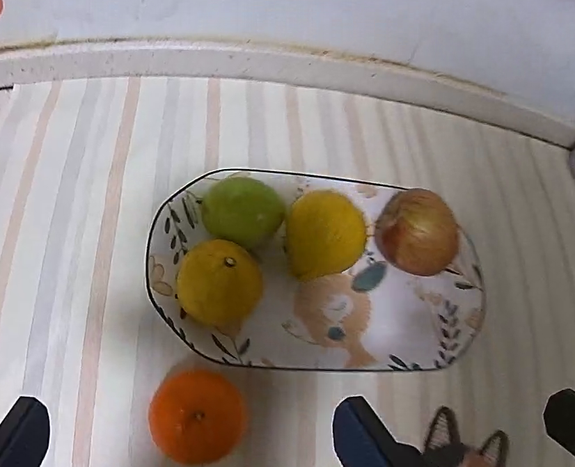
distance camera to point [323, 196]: 30 centimeters
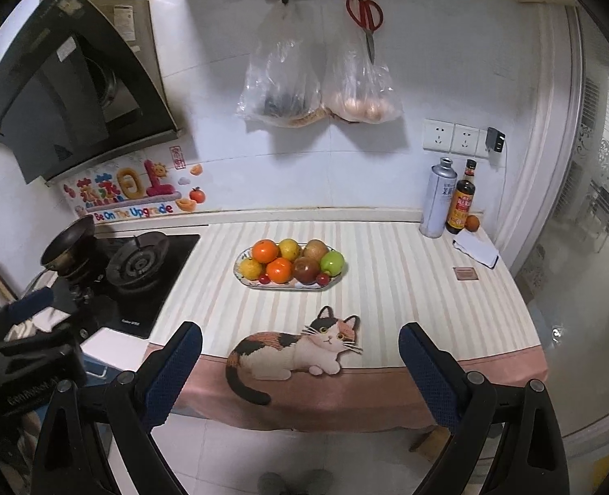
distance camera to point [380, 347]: 47 centimeters
